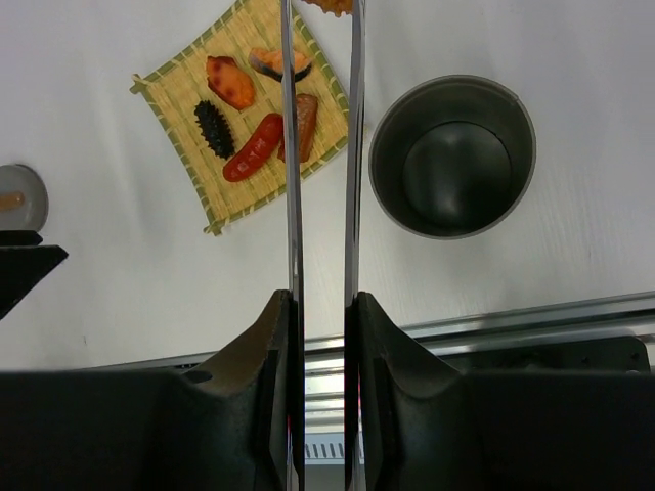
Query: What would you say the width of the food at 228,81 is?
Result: I'd estimate 0.037m.
